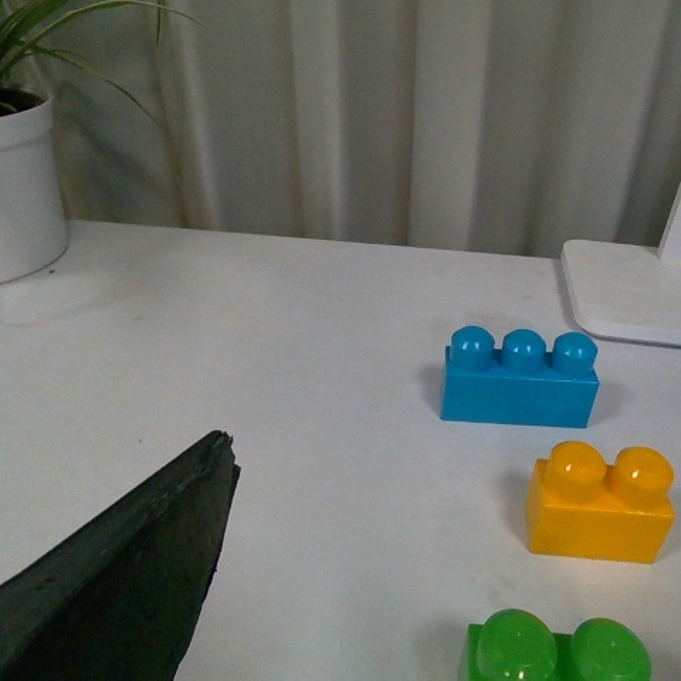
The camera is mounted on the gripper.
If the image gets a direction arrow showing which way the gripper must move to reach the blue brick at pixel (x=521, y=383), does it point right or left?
right

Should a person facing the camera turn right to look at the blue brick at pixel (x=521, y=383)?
no

